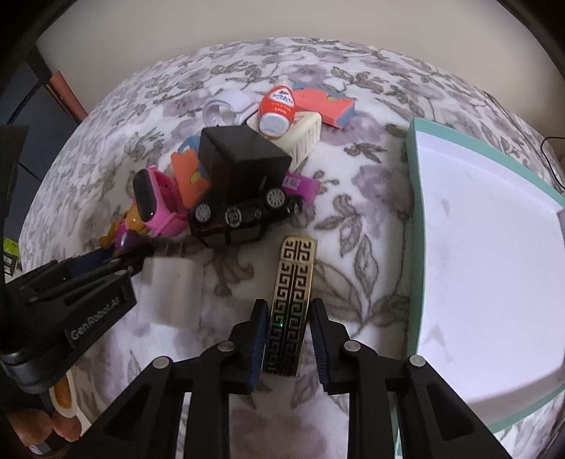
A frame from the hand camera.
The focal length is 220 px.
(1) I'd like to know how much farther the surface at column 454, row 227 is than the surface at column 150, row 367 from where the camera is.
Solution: My estimate is 2.6 inches.
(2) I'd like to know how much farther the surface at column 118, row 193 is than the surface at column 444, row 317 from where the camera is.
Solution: My estimate is 3.0 inches.
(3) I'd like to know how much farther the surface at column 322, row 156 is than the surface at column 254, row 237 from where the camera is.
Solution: My estimate is 1.5 inches.
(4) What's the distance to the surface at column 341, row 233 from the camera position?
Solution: About 5.5 inches from the camera.
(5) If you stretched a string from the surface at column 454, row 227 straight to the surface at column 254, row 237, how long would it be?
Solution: That's roughly 5.7 inches.
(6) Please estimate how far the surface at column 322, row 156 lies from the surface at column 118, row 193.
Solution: My estimate is 8.6 inches.
